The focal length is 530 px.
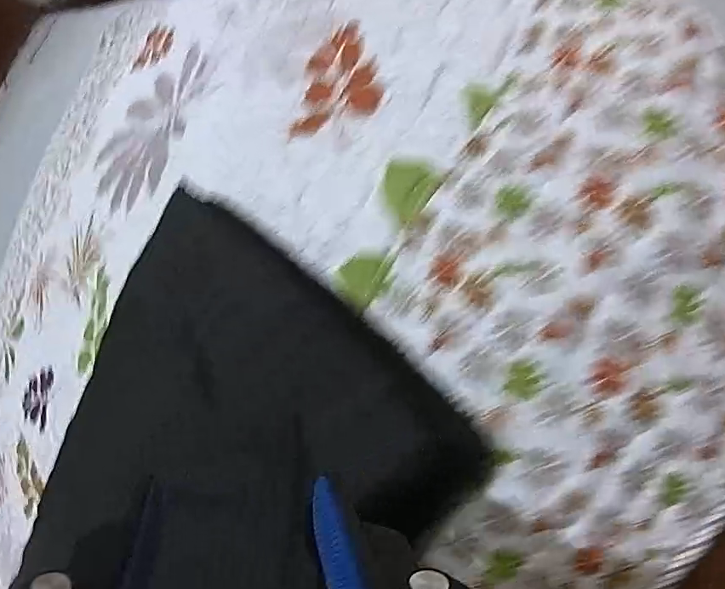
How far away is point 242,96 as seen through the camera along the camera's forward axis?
32.0cm

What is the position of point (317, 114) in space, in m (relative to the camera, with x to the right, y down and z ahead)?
(-0.020, -0.096, 0.268)

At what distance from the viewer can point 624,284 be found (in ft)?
0.51

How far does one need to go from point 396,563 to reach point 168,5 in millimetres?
607

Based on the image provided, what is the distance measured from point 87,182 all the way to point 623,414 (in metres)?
0.51

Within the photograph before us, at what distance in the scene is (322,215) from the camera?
23.5cm

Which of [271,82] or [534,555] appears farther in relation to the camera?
[271,82]

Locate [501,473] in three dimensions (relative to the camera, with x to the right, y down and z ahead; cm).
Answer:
(4.8, 5.7, 16.1)

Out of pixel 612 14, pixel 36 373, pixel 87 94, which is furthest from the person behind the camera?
pixel 87 94

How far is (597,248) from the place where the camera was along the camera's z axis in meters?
0.16

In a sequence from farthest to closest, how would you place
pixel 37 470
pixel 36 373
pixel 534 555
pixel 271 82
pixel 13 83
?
1. pixel 13 83
2. pixel 36 373
3. pixel 37 470
4. pixel 271 82
5. pixel 534 555

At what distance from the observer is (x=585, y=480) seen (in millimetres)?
149

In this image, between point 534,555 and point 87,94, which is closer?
point 534,555

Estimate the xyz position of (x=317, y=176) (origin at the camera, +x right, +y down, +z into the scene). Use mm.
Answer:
(-20, -57, 246)

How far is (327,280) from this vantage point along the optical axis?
218mm

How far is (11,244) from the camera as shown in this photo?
0.66 m

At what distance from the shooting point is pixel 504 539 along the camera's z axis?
0.15m

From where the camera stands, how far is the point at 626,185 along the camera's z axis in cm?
15.8

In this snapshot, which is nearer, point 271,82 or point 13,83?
point 271,82

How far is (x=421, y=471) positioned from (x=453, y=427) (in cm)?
1.7

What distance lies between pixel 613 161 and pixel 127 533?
17.9 centimetres

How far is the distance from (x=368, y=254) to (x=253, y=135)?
0.436 ft

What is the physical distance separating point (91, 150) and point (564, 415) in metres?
0.53
